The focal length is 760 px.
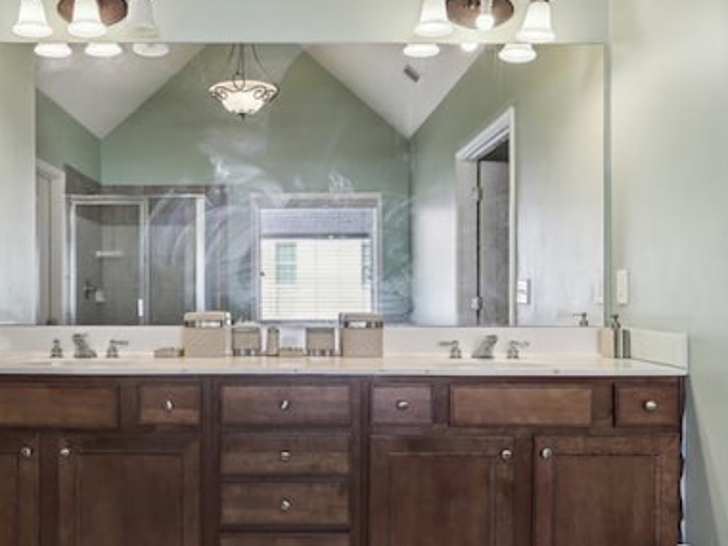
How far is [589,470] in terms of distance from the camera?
86.7 inches

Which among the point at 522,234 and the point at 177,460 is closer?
the point at 177,460

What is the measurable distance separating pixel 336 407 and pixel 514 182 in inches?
43.5

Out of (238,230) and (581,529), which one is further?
(238,230)

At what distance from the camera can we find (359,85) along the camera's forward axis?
269cm

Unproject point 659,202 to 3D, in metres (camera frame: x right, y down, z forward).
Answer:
(0.89, -0.21, 2.41)

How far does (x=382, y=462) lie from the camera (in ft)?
7.04

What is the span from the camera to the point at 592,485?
220cm

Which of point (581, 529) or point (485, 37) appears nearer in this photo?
point (581, 529)

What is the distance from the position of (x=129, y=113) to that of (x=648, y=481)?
79.6 inches

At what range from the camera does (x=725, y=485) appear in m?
2.07

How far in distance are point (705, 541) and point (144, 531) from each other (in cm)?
154

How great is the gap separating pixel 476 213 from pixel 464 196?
7 centimetres

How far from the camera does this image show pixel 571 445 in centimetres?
220

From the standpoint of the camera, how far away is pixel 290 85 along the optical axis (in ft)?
8.78

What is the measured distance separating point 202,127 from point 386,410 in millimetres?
1209

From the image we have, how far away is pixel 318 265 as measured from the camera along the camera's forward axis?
8.75 ft

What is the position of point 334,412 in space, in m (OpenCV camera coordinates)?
(-0.09, 0.40, 2.14)

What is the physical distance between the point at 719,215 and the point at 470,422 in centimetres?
85

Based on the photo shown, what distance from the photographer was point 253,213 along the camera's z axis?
265cm

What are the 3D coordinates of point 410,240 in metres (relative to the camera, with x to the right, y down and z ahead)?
(0.16, -0.11, 2.70)
